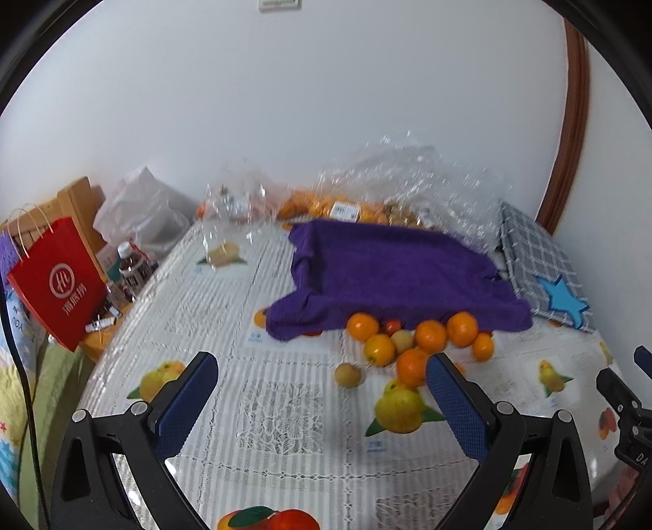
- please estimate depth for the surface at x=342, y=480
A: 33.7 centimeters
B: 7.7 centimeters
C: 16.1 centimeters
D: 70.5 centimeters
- C: 16.1 centimeters
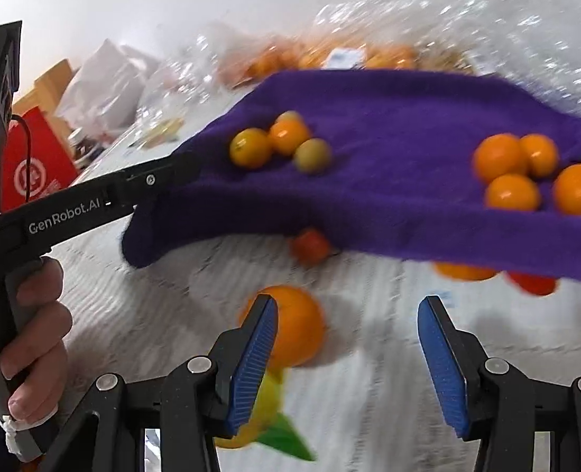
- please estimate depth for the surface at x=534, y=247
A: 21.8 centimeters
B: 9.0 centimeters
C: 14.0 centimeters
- C: 14.0 centimeters
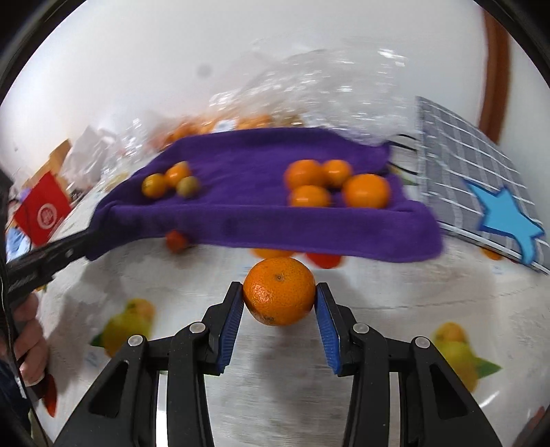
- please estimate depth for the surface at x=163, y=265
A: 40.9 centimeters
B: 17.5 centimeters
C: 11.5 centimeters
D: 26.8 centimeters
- B: 17.5 centimeters
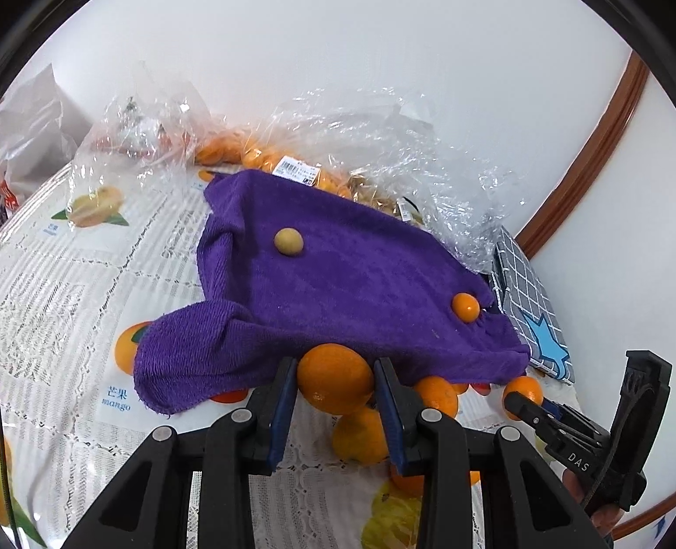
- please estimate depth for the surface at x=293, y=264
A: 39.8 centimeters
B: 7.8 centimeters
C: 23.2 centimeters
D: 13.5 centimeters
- C: 23.2 centimeters
